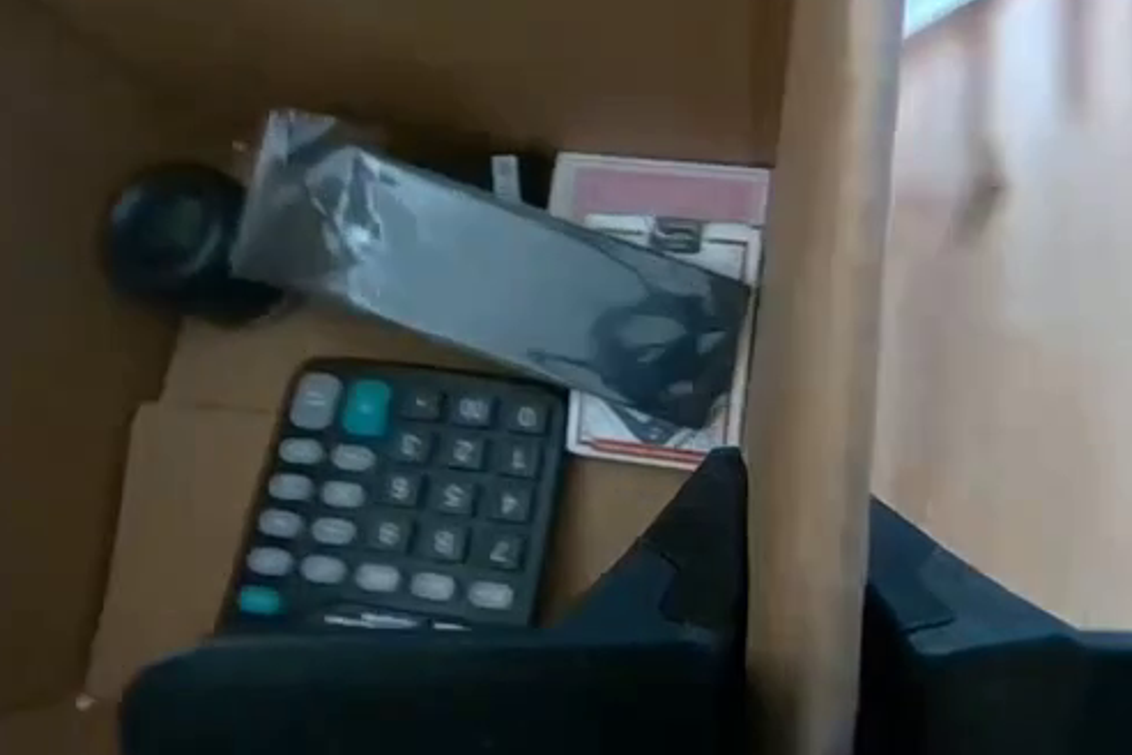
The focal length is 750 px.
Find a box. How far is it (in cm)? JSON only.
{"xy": [125, 51], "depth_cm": 21.2}
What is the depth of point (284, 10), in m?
0.189
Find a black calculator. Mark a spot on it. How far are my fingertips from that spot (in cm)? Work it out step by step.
Where the fingertips would meet: at (749, 496), depth ≈ 11.0 cm
Black calculator: at (410, 477), depth ≈ 21.2 cm
Ahead = object depth - fingertip depth = 21.2 - 11.0 = 10.2 cm
Right of the fingertips ≈ -8.7 cm
Down from the fingertips ≈ 1.3 cm
Total distance = √(ahead² + right² + down²) = √(10.2² + (-8.7)² + 1.3²) = 13.5 cm
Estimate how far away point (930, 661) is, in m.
0.051
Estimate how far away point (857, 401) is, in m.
0.061
